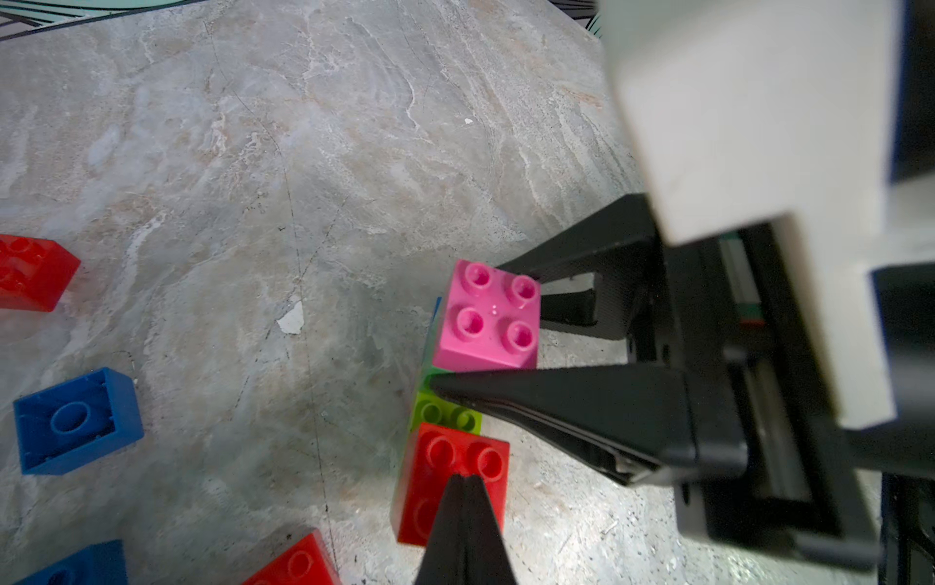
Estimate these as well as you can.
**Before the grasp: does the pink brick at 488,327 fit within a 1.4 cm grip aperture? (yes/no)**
no

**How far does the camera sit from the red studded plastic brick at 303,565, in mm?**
143

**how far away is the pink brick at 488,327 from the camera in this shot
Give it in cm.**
10.8

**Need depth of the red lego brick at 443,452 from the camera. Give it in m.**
0.112

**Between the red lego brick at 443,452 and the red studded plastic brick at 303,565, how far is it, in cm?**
9.2

